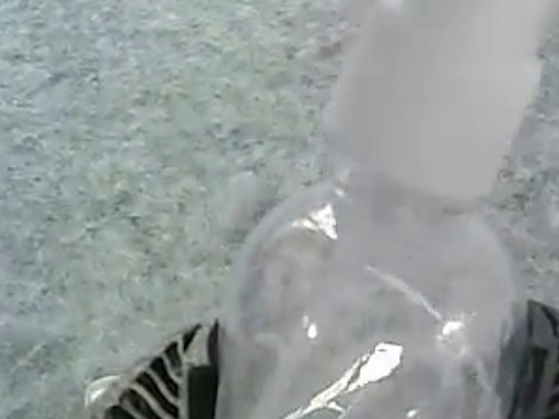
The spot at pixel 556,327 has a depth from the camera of 11.9 cm.
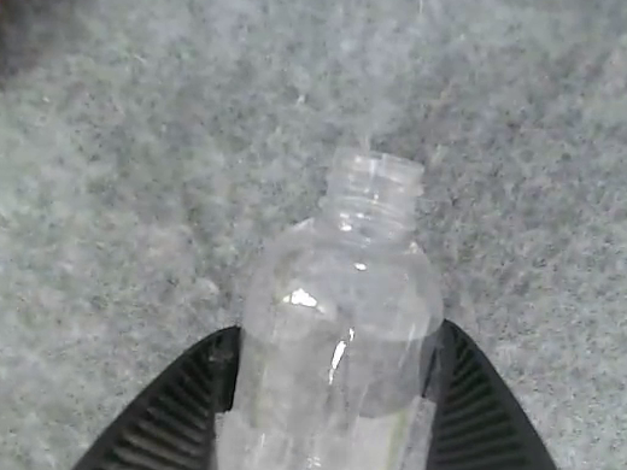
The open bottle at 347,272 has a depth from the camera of 13.5 cm.
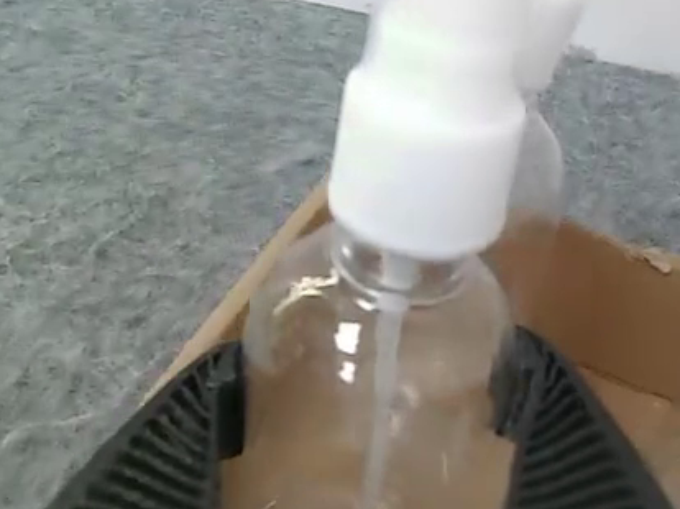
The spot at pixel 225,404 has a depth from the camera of 11.4 cm.
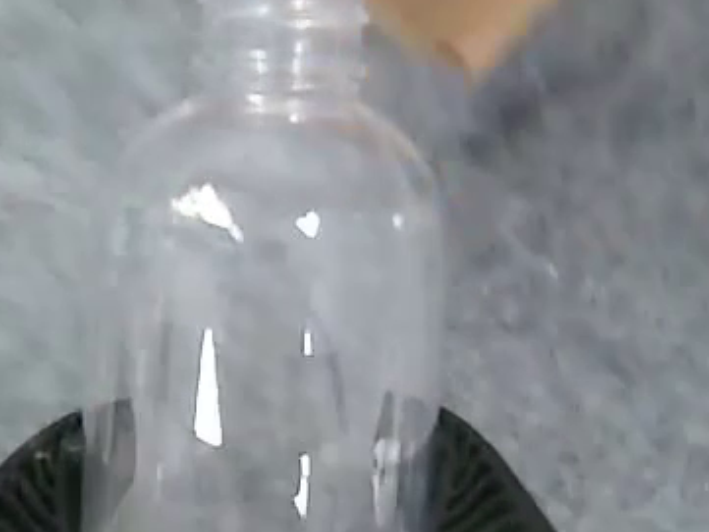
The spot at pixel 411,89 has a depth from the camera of 22.4 cm.
